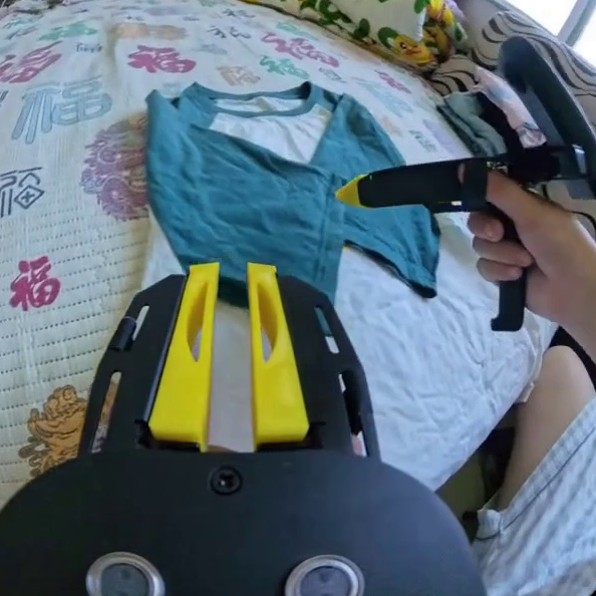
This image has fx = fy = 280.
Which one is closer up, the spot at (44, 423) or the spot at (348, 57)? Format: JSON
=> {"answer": "spot at (44, 423)"}
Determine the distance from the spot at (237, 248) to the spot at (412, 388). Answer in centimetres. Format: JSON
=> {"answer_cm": 22.1}
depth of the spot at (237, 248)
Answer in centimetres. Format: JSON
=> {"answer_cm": 25.4}
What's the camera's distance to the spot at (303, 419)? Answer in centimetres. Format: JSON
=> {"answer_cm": 6.9}
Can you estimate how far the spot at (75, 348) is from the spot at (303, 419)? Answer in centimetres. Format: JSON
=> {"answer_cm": 19.8}
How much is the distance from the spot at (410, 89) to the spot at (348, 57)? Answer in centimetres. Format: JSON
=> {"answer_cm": 23.3}
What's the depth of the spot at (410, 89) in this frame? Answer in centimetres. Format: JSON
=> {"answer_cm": 74.3}
